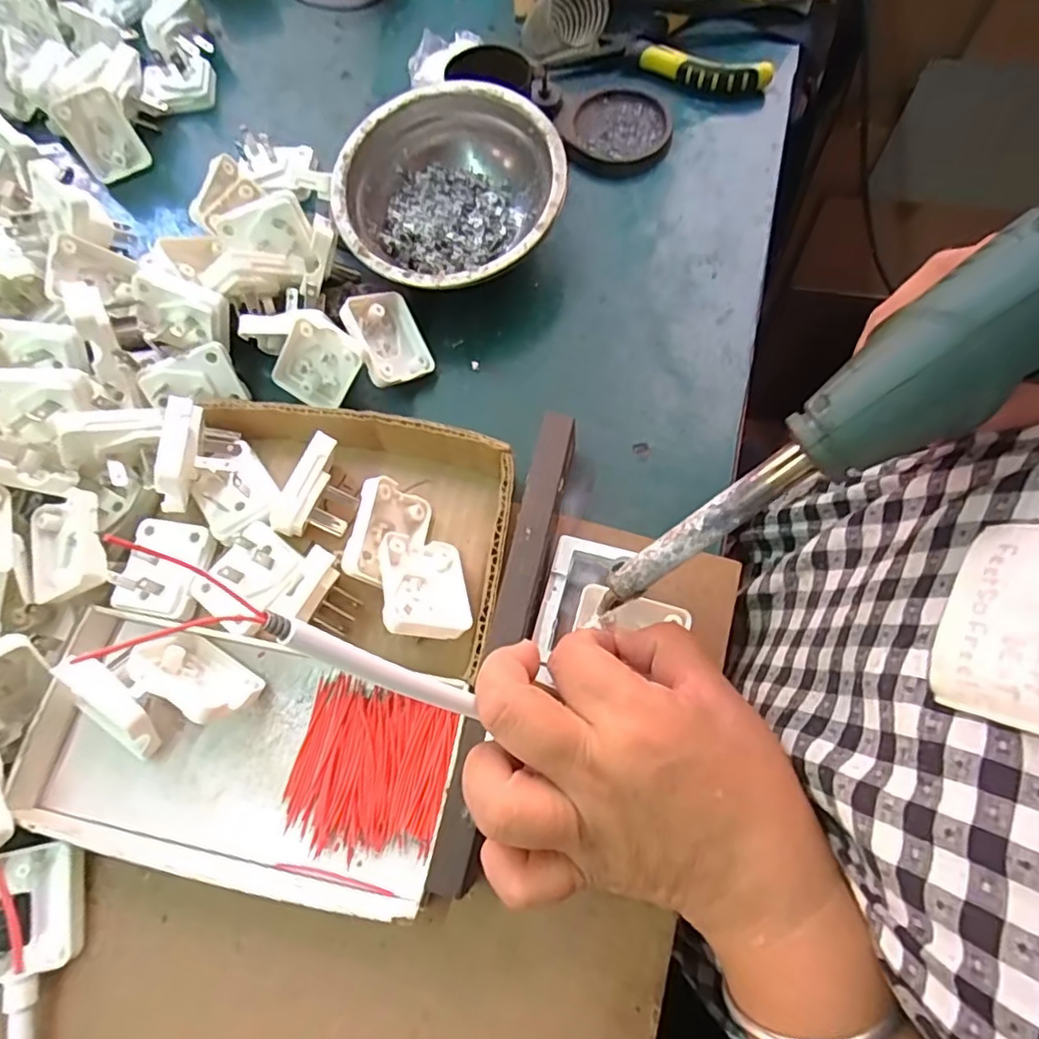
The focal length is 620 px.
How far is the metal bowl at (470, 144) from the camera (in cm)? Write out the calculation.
Opposite edges: (329, 186), (567, 184)
Real span: about 13.7 cm
Span in the image = sqrt((567 - 329)^2 + (186 - 184)^2) = 238 px
Distance = focal length * real span / span in the image = 620 * 13.7 / 238 = 35.7 cm
